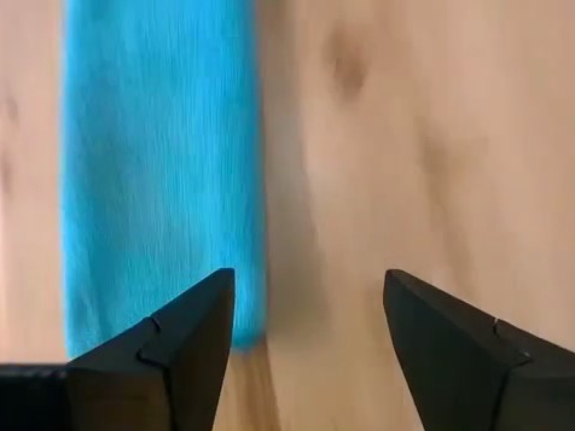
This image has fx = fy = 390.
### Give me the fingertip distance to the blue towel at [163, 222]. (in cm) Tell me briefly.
About 10.6 cm from the blue towel.

